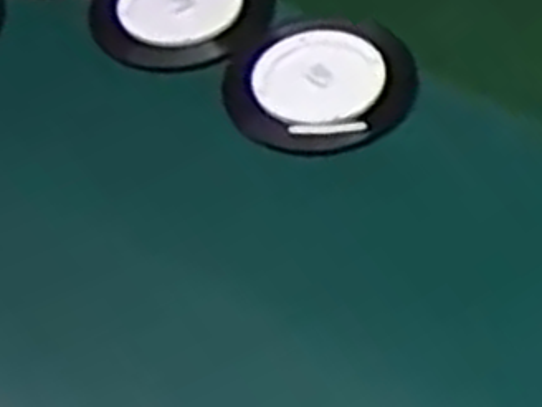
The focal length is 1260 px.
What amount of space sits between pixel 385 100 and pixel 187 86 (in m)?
0.11

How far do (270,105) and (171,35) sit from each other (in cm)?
8.6

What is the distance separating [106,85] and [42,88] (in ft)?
0.12

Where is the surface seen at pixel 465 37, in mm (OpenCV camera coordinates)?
(101, -87, 648)

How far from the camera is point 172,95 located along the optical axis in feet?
2.27

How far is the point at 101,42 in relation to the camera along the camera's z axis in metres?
0.72

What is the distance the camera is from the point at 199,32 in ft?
2.33

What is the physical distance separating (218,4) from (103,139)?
0.333 feet

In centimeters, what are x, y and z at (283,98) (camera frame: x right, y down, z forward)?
(0.7, -5.5, 66.3)

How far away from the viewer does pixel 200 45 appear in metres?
0.70

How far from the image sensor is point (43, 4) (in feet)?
2.47

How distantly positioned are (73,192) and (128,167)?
0.03 metres

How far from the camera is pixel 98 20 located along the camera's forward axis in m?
0.73

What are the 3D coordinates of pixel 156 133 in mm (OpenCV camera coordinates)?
(-61, -38, 688)

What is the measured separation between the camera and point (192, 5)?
0.72 metres

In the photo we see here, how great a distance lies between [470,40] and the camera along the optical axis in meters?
0.64

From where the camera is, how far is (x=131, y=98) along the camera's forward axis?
70.2 centimetres

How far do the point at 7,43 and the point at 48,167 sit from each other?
8.5 centimetres
